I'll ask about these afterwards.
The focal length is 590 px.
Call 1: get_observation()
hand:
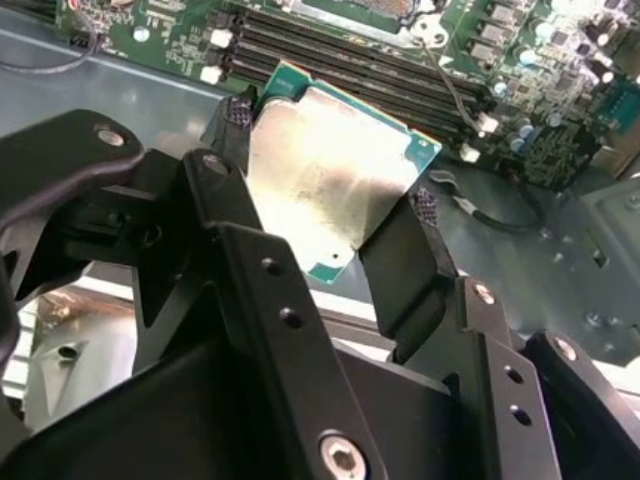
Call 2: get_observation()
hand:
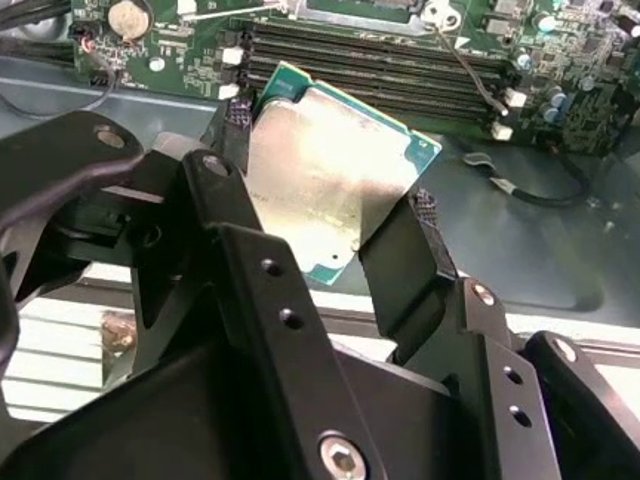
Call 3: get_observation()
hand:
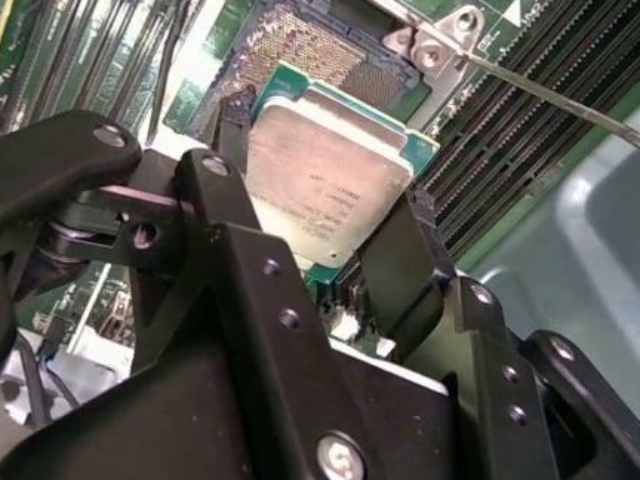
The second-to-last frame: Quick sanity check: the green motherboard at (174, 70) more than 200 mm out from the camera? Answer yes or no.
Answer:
Yes.
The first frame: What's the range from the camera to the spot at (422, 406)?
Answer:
92 mm.
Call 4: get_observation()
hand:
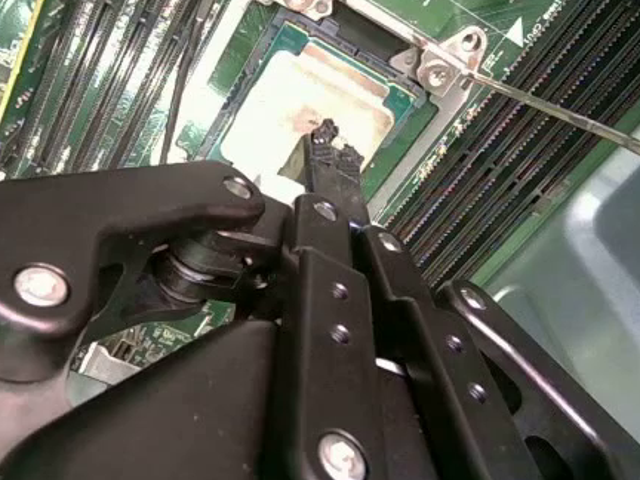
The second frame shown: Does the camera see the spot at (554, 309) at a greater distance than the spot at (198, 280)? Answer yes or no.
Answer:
Yes.
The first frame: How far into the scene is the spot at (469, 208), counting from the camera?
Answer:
314 mm.
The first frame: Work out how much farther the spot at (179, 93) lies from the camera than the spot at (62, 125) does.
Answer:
200 mm.
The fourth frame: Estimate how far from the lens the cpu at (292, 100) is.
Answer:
169 mm.
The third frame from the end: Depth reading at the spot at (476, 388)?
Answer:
93 mm.
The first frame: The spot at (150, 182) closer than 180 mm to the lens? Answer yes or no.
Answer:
Yes.
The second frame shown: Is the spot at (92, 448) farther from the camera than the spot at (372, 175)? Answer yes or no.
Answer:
No.
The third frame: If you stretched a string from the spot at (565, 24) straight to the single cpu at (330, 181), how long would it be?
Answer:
81 mm.
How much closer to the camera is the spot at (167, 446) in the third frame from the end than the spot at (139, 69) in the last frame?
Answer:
101 mm.
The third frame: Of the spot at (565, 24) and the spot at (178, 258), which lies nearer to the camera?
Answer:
The spot at (178, 258).
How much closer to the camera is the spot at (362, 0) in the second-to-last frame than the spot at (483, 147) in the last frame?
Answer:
31 mm.
